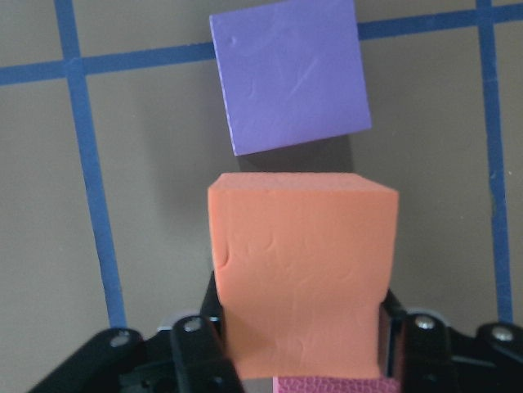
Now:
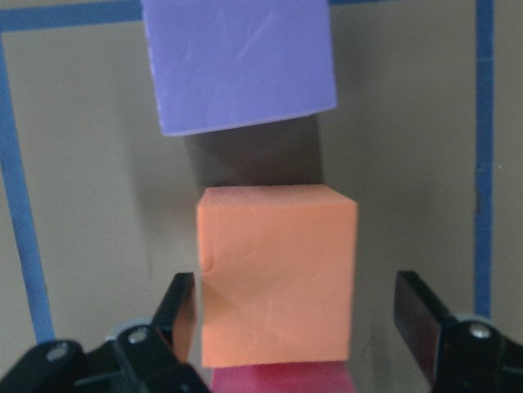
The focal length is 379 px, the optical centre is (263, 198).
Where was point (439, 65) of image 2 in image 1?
[452, 88]
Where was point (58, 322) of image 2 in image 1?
[130, 319]
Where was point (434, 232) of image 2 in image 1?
[455, 233]
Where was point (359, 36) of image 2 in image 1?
[383, 67]
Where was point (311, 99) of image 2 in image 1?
[351, 122]
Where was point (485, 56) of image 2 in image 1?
[492, 79]
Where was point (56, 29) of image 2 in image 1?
[130, 71]
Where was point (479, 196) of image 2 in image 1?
[493, 200]
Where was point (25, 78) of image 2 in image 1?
[105, 112]
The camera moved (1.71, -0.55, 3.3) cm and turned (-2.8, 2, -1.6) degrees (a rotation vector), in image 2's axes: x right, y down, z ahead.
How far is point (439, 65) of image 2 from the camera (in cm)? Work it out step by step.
Same point in image 1: (452, 88)
Lens distortion: small
With the camera's turn undone = (452, 88) rotated by (2.8, -2, 1.6) degrees = (442, 75)
Parallax in y = 75 − 65 = 10 px
Pixels from centre = 75 − 198 = -123 px
Depth = (focal length × move down − pixels from centre × move ahead) / parallax = (379 × (-0.55) − (-123) × 3.3) / 10 = (-208.45 − (-405.9)) / 10 = 197.45 / 10 = 19.7 cm
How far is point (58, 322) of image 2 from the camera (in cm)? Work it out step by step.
Same point in image 1: (130, 319)
Lens distortion: small
With the camera's turn undone = (130, 319) rotated by (2.8, -2, 1.6) degrees = (114, 296)
Parallax in x = 114 − 58 = 56 px
Pixels from centre = 114 − 263 = -149 px
Depth = (focal length × move right − pixels from centre × move ahead) / parallax = (379 × 1.71 − (-149) × 3.3) / 56 = (648.09 − (-491.7)) / 56 = 1139.79 / 56 = 20.4 cm
